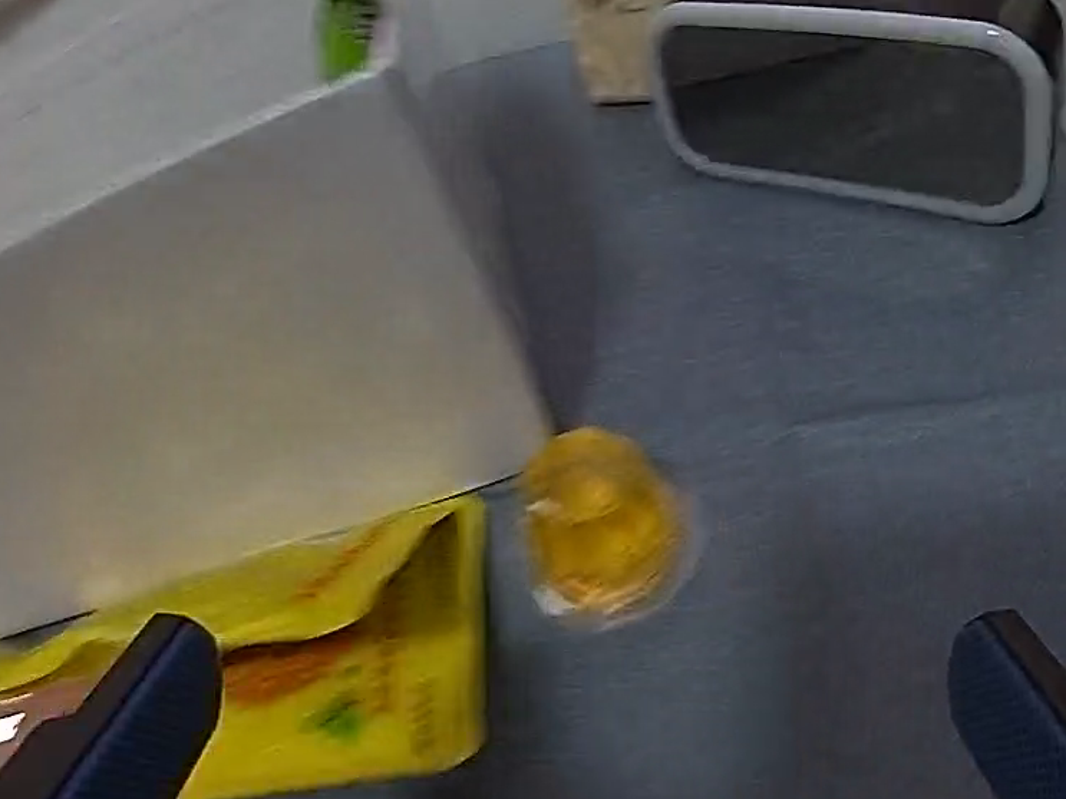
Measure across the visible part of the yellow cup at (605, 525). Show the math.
Physical span ~ 4.6 cm
Endpoints: (591, 427), (620, 619)
Apparent span = sqrt((620 - 591)**2 + (619 - 427)**2) = 194 px
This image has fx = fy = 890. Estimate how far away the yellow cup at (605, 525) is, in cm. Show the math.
Depth = focal length * physical span / apparent span = 890 * 4.6 / 194 = 21.1 cm
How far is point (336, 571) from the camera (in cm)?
18.6
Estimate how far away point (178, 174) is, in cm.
16.2
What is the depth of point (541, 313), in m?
0.283
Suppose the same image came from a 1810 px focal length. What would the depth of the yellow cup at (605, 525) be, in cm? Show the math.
Depth = focal length * physical span / apparent span = 1810 * 4.6 / 194 = 42.9 cm
